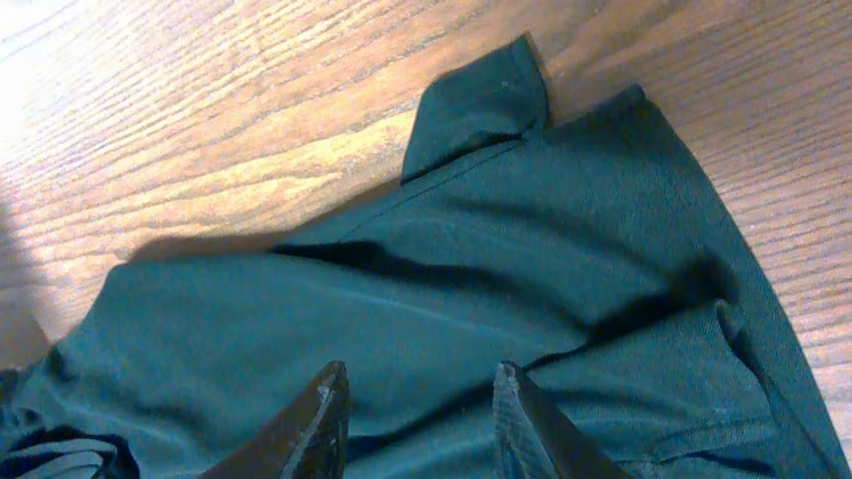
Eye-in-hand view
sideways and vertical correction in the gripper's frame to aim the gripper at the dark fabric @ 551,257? right by 6.2 centimeters and down by 2.4 centimeters
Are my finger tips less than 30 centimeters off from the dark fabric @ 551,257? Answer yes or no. yes
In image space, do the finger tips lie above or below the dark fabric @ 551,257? below
